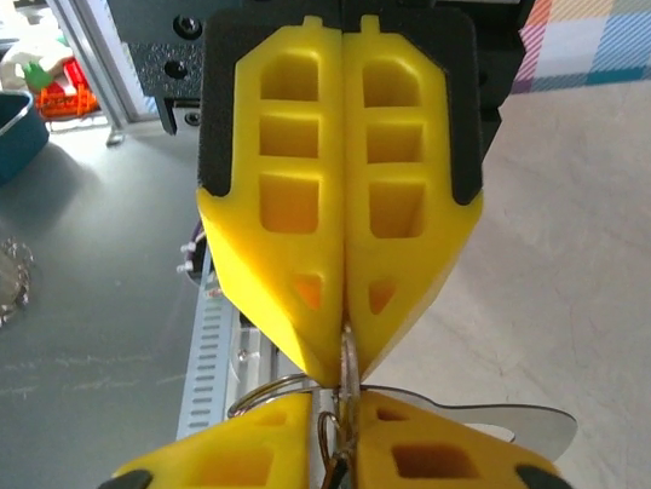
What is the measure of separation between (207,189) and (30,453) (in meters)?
0.449

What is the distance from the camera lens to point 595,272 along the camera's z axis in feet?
1.570

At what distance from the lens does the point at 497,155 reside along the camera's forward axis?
0.609 m

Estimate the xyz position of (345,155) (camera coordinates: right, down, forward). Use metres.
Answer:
(0.004, -0.016, 0.085)

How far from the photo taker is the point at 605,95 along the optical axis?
67.4cm

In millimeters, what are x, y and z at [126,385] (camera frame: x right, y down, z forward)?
(-187, 133, 446)

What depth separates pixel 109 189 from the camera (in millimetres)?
639

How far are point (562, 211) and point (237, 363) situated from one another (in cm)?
39.2

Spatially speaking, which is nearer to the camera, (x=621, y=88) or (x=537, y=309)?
(x=537, y=309)

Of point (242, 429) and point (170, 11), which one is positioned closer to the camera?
point (242, 429)

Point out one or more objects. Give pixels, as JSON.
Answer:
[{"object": "flat key blade", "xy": [511, 424]}, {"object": "dark keyring", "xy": [332, 481]}]

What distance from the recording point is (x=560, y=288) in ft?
1.545

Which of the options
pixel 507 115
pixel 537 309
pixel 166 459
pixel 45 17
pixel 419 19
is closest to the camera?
pixel 166 459

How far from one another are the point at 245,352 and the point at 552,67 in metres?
0.632

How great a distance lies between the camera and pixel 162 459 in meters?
0.067

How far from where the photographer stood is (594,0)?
0.655 m

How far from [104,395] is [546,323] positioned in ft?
1.375

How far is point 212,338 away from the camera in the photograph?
0.471 metres
